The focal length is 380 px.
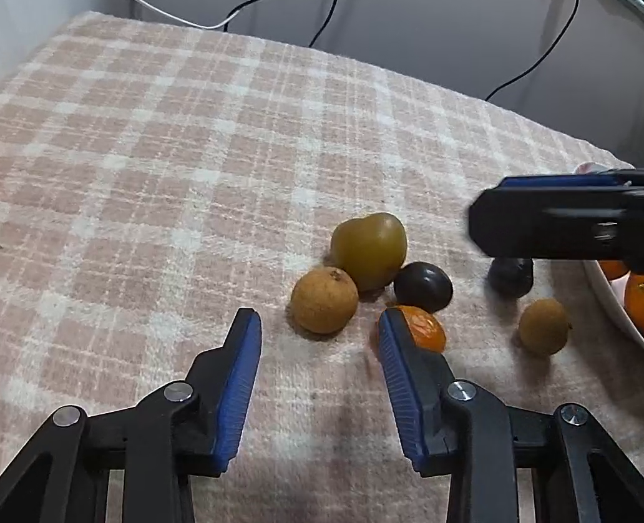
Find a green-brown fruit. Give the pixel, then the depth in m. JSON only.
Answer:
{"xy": [369, 249], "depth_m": 0.150}

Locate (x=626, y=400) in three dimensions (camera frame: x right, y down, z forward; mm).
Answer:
(179, 89, 165)

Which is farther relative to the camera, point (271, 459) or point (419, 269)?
point (419, 269)

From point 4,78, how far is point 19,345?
0.626 feet

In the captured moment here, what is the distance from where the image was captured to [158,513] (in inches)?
1.92

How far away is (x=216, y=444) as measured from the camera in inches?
2.80

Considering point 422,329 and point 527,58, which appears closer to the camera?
point 422,329

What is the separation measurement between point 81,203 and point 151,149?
4.7 cm

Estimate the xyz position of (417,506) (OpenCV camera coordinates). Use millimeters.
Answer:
(34, 91, 118)

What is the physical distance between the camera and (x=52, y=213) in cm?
13.8

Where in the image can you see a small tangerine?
(422, 333)

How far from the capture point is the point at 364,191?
19.8cm

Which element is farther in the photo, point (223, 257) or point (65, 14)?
point (65, 14)

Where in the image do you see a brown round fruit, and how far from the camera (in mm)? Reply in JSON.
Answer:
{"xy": [325, 302], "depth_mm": 137}

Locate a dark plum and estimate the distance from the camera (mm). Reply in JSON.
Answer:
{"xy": [425, 286], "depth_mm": 151}

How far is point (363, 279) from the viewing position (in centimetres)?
15.4

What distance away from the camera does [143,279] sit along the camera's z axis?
138 millimetres

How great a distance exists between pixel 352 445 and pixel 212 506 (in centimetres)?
5.3

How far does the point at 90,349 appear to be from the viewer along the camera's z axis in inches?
4.60

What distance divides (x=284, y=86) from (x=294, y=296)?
6.12 inches

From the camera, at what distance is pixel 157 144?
0.176 metres
